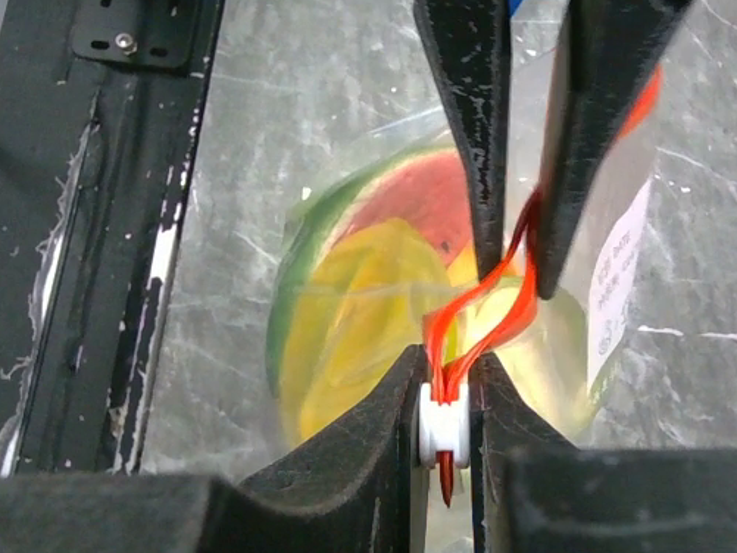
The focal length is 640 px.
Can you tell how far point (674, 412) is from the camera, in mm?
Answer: 372 millimeters
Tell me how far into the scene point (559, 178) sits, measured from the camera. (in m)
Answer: 0.129 meters
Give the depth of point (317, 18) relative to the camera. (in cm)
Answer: 44.8 centimeters
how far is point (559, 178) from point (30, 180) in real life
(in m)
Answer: 0.372 meters
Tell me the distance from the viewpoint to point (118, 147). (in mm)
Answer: 422 millimeters
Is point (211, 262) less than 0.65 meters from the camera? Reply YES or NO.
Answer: YES
